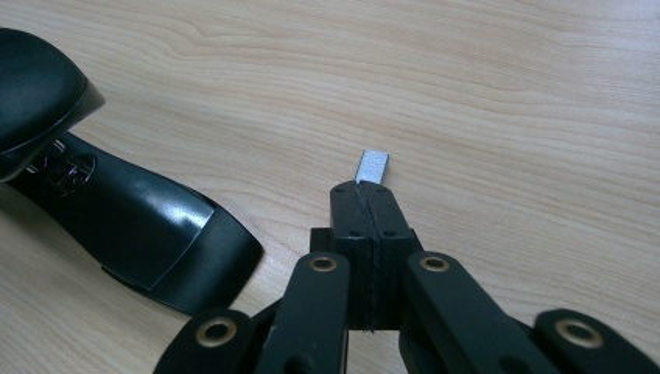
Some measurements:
Q: 30 centimetres — is point (598, 190) closer than that to the camera?
A) Yes B) No
A: A) Yes
Q: 10 centimetres — is point (456, 88) closer than that to the camera?
A) Yes B) No
A: B) No
Q: 20 centimetres — is point (407, 262) closer than that to the camera?
A) No B) Yes
A: B) Yes
